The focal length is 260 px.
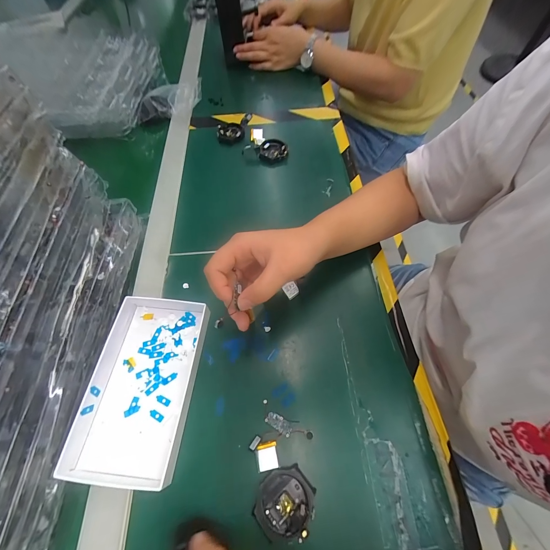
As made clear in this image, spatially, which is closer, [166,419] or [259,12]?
[166,419]

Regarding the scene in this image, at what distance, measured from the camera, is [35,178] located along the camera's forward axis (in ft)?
0.805

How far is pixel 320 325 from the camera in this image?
1.208ft

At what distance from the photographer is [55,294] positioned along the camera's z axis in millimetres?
265

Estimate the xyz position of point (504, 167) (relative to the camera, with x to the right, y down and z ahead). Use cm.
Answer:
(19.8, -9.3, 22.4)

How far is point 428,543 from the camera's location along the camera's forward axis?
0.730ft

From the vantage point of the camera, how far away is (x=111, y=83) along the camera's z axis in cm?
49.5

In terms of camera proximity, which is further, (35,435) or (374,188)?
(374,188)

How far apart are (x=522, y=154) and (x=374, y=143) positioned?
22.48 inches

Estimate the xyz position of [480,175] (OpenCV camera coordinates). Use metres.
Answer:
(0.192, -0.093, 0.243)

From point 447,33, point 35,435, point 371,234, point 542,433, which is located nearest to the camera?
point 542,433

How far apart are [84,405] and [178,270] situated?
0.177 m

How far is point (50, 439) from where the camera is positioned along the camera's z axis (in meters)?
0.235

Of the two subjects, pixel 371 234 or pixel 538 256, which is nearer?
pixel 538 256

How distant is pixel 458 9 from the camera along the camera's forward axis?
0.445 metres

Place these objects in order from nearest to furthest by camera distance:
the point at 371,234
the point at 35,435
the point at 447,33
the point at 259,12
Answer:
1. the point at 35,435
2. the point at 371,234
3. the point at 447,33
4. the point at 259,12

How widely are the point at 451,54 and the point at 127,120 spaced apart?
65.0 cm

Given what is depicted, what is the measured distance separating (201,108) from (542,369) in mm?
630

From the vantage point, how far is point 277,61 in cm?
58.6

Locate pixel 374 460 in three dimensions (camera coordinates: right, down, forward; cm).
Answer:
(9.6, 17.8, 24.9)

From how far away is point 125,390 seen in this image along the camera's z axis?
28.2 cm

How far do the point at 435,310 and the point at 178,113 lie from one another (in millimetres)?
563

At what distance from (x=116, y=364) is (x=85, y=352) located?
0.110ft
